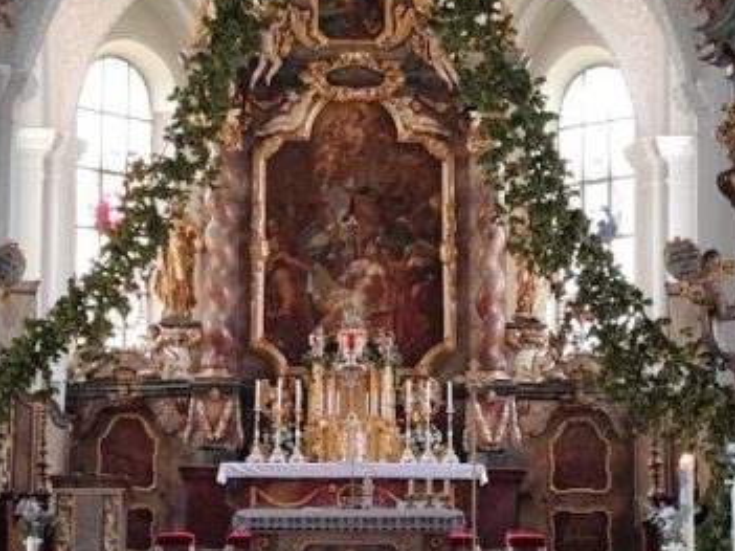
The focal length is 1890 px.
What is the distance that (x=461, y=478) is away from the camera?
18.0 meters

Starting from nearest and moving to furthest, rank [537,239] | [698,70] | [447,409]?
1. [537,239]
2. [698,70]
3. [447,409]

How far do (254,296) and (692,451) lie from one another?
10.2m

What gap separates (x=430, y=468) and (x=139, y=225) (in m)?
6.01

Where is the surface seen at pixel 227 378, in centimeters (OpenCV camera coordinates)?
(-161, 118, 2167)

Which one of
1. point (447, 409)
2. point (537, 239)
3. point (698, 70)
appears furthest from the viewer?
point (447, 409)

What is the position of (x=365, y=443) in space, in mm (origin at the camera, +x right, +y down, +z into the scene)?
(-23, 1750, 19743)

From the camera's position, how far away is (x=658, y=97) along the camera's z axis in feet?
70.9

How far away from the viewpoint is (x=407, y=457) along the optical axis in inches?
779

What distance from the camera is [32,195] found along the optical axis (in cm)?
2136

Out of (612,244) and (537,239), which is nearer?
(537,239)

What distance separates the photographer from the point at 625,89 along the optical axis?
23.9 meters

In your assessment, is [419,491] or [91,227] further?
[91,227]

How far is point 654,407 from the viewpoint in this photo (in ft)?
36.6

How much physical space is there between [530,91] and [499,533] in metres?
11.1

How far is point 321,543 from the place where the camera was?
12.8 meters

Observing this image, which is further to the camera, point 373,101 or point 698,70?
point 373,101

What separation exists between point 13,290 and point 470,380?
915 cm

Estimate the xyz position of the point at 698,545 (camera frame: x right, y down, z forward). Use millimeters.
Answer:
(2013, 1645, 11524)

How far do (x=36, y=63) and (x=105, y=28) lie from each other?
12.0ft

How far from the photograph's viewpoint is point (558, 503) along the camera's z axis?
21475 millimetres

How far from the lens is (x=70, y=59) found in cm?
2192

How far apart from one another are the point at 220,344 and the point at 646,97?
570 cm
